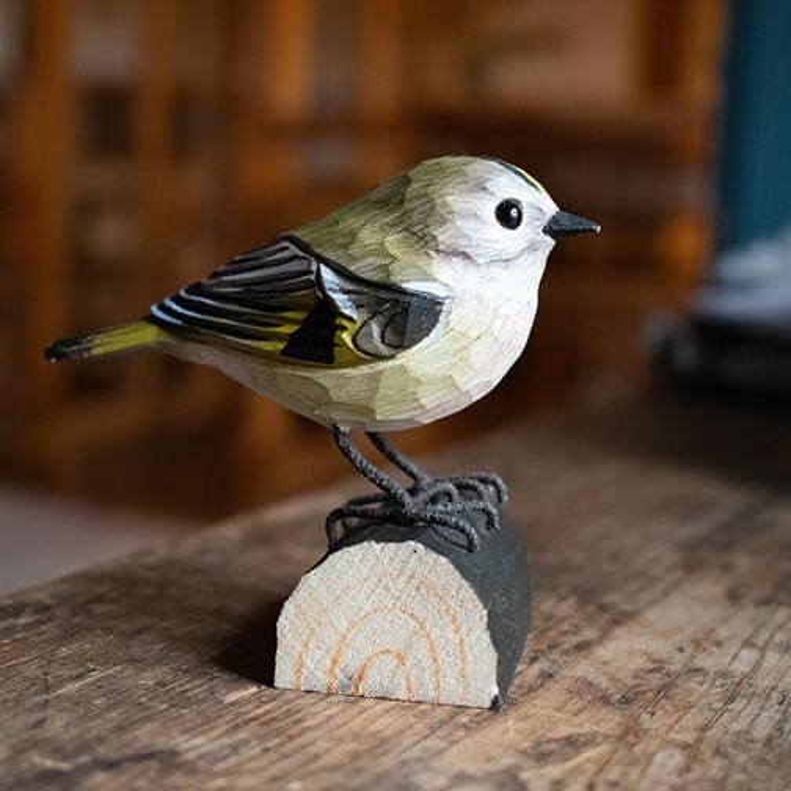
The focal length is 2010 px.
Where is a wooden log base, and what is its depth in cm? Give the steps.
Location: (410, 617)
Edges: (278, 636), (529, 601)
Size in pixels = √((529 - 278)² + (636 - 601)²) = 253 px
Actual size ≈ 4.4 cm
Depth = focal length × actual size / size in pixels = 2010 × 4.4 / 253 = 35.0 cm
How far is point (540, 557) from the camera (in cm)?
45.3
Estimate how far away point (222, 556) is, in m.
0.437
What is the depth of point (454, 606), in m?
0.347
